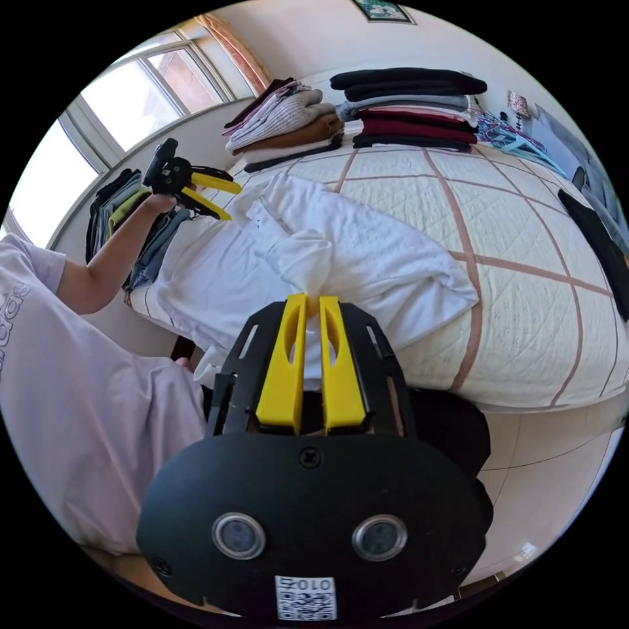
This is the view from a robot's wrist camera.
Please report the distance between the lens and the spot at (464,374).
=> about 14.9 cm
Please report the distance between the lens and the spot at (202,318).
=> about 29.7 cm
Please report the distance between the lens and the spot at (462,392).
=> about 16.1 cm
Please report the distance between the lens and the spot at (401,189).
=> about 22.9 cm
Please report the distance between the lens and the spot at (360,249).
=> about 19.7 cm
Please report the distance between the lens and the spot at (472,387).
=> about 15.1 cm
